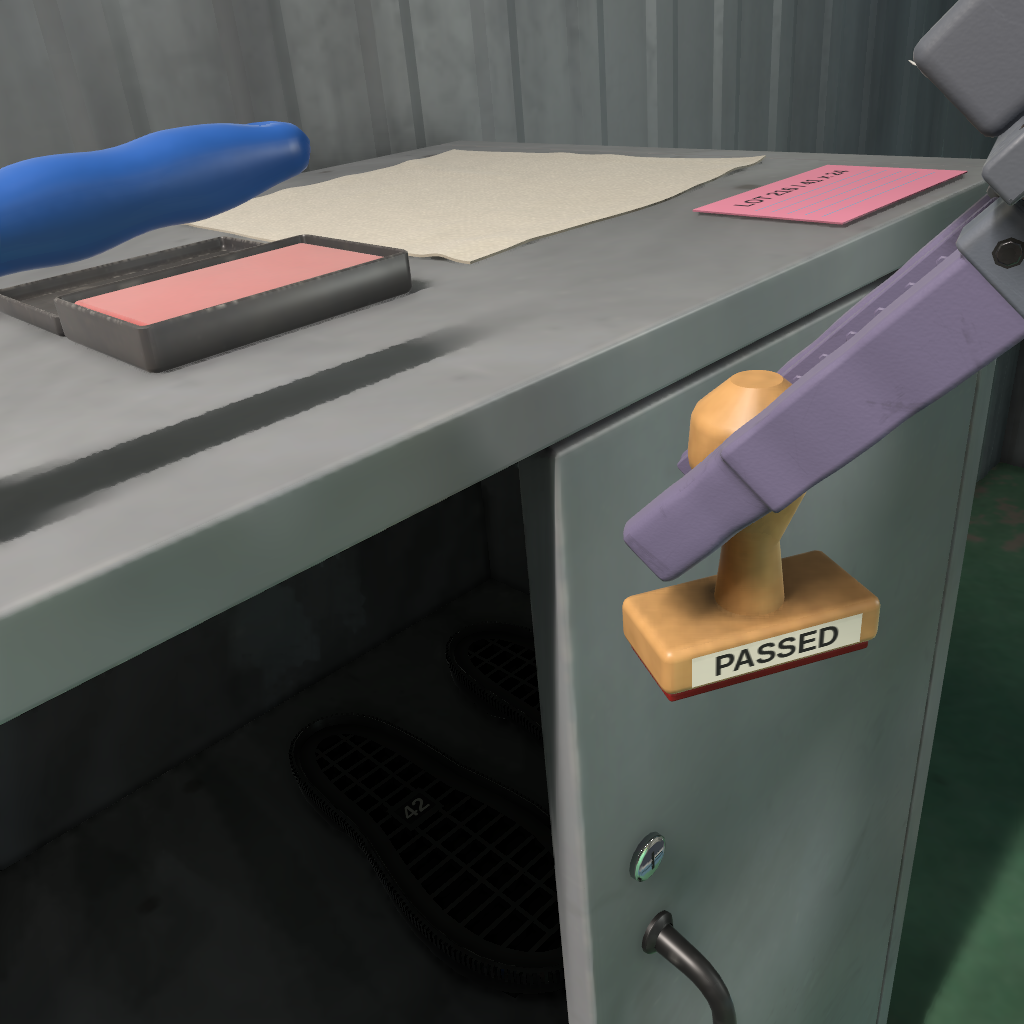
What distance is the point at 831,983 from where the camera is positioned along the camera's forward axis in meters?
0.673

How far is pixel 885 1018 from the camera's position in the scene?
829 millimetres

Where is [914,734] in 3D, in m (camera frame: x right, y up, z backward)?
(0.276, -0.152, -0.644)

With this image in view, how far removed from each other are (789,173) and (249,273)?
1.043 feet

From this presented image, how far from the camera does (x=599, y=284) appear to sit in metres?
0.351

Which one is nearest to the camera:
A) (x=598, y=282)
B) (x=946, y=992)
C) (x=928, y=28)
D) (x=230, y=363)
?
(x=230, y=363)

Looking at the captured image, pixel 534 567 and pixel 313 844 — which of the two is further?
pixel 313 844

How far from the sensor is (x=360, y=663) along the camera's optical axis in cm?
85.4

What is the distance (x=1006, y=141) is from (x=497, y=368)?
15.6 cm

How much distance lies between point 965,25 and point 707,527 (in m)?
0.106

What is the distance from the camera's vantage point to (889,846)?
67.9 cm

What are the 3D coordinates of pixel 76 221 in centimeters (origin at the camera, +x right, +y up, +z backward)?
(-9.3, 6.2, -20.0)

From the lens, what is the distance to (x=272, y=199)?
584 mm

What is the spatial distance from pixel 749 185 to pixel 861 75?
0.890 m

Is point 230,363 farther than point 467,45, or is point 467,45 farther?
point 467,45

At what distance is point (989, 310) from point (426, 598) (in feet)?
2.535

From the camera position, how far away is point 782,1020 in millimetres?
614

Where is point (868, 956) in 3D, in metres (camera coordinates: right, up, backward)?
(0.275, -0.343, -0.726)

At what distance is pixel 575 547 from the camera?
306 millimetres

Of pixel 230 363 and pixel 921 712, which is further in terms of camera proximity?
pixel 921 712

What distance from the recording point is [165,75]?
61.0 cm

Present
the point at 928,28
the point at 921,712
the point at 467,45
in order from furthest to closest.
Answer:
the point at 928,28
the point at 467,45
the point at 921,712

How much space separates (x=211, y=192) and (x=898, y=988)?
1138 mm
